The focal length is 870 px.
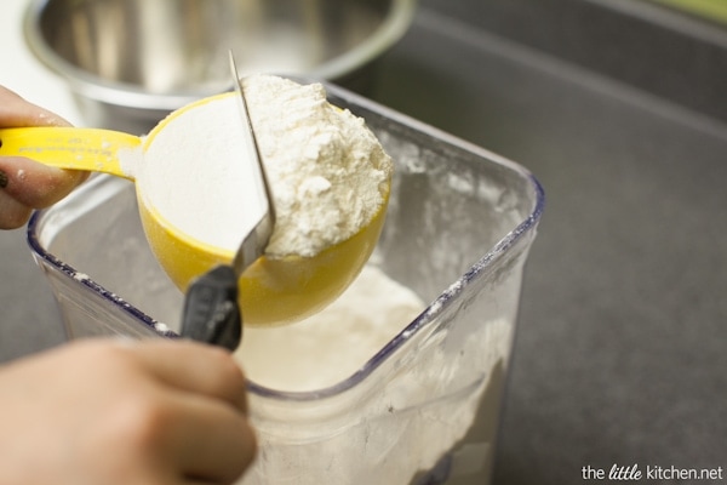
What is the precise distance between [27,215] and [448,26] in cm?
66

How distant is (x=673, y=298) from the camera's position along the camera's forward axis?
0.72 m

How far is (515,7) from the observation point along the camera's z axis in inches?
37.5

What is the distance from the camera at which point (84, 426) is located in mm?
255

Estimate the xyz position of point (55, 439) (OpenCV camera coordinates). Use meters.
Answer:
(-0.09, 0.06, 0.25)

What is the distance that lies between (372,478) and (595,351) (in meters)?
0.29

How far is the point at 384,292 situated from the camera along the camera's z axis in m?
0.60

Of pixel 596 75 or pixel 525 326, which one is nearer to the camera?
pixel 525 326

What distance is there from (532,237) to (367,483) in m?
0.16

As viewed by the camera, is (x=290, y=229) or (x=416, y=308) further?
(x=416, y=308)

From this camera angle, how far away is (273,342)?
22.2 inches

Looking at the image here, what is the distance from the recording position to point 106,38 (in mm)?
920

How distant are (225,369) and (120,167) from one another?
0.17 meters

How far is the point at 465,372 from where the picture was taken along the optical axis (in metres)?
0.50

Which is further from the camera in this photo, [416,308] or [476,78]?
[476,78]

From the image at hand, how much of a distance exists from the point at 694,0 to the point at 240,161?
616mm

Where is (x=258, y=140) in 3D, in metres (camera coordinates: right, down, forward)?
(-0.05, -0.05, 0.40)

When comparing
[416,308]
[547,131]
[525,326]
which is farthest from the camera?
[547,131]

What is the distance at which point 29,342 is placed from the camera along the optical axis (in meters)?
0.68

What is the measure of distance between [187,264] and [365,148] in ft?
0.34

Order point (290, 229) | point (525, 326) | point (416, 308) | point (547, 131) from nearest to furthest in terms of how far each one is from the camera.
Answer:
point (290, 229) < point (416, 308) < point (525, 326) < point (547, 131)

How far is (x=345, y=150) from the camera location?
0.41 m

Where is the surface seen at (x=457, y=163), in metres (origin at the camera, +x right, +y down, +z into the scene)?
(0.06, -0.05, 0.54)
